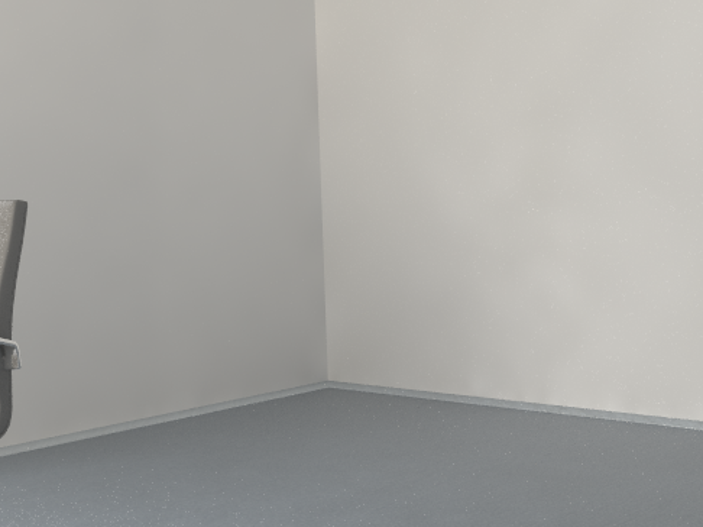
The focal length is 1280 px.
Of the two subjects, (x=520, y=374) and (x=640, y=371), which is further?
(x=520, y=374)

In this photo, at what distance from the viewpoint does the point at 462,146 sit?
19.8 ft

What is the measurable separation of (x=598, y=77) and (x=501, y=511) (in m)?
2.20

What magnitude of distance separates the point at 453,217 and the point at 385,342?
2.44 ft

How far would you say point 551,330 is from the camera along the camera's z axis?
19.0 feet

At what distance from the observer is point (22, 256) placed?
517 cm

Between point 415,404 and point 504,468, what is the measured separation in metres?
1.36

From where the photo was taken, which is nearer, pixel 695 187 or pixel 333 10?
pixel 695 187

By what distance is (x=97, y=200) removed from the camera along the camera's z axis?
5467 mm

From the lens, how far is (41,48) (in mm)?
5223

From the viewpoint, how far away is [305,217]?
21.4 ft

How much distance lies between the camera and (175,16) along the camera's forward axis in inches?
228

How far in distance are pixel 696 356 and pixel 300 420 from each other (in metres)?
1.68

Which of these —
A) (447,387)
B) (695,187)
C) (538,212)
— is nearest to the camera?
(695,187)

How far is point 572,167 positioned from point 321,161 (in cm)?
142

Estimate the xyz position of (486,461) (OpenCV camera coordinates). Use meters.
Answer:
(0.49, 0.73, 4.85)

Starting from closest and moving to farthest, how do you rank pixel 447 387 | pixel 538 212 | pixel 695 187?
pixel 695 187
pixel 538 212
pixel 447 387

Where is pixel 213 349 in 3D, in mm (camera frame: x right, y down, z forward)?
(-651, 406, 6021)

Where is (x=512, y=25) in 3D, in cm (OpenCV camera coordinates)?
(71, -106, 581)

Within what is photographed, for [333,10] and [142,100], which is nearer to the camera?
[142,100]

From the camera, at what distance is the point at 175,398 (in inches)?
230

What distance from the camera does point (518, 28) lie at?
5796mm

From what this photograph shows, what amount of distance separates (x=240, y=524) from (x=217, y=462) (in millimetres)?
911
